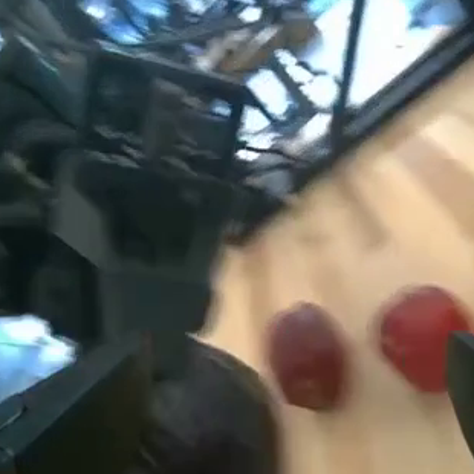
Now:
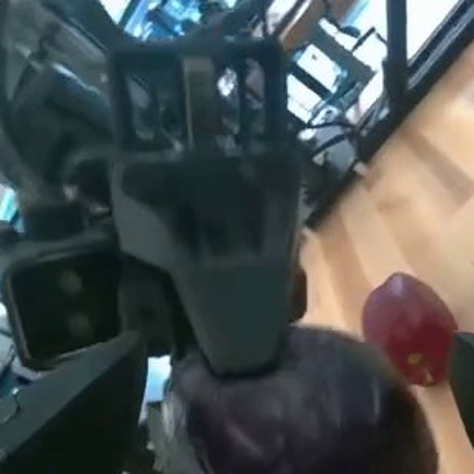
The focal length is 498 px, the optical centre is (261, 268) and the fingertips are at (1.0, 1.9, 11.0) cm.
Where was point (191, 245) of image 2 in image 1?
[122, 248]
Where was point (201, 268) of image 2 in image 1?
[126, 271]
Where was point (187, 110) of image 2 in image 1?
[148, 125]
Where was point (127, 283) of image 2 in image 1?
[47, 263]
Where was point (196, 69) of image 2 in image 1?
[166, 93]
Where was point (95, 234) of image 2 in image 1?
[31, 209]
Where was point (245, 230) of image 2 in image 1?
[173, 246]
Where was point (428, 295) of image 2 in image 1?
[333, 327]
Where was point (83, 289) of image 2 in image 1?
[5, 258]
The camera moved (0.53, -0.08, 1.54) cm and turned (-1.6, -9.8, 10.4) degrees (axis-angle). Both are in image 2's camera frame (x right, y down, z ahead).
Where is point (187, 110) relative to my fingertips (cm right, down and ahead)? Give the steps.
In image 1: (148, 125)
Lens distortion: small
Without the rotation = (148, 125) rotated by (1.6, 9.8, -10.4) degrees = (210, 129)
Parallax in x = 210 - 187 = 23 px
Pixels from centre = 210 - 261 = -51 px
Depth = (focal length * move right - pixels from centre * move ahead) / parallax = (498 * 0.53 - (-51) * 1.54) / 23 = (263.94 - (-78.54)) / 23 = 342.48 / 23 = 14.9 cm
Right of the camera = (x - centre x) * depth / focal length = (187 - 261) * 14.9 / 498 = -2.2 cm
Down from the camera = (y - centre y) * depth / focal length = (110 - 268) * 14.9 / 498 = -4.7 cm
Offset = (right, down, depth) - fingertips = (-2.2, -4.7, 14.9) - (1.0, 1.9, 11.0) = (-3.2, -6.6, 3.9) cm
Is that point where the fingertips would close? no
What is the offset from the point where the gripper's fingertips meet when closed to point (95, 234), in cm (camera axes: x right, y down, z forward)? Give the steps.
In image 1: (31, 209)
Lens distortion: small
Without the rotation = (31, 209) rotated by (1.6, 9.8, -10.4) degrees = (119, 232)
Parallax in x = 119 - 95 = 24 px
Pixels from centre = 119 - 261 = -142 px
Depth = (focal length * move right - pixels from centre * move ahead) / parallax = (498 * 0.53 - (-142) * 1.54) / 24 = (263.94 - (-218.68)) / 24 = 482.62 / 24 = 20.1 cm
Right of the camera = (x - centre x) * depth / focal length = (95 - 261) * 20.1 / 498 = -6.7 cm
Down from the camera = (y - centre y) * depth / focal length = (234 - 268) * 20.1 / 498 = -1.4 cm
Offset = (right, down, depth) - fingertips = (-6.7, -1.4, 20.1) - (1.0, 1.9, 11.0) = (-7.7, -3.3, 9.1) cm
Is that point where the fingertips would close? no
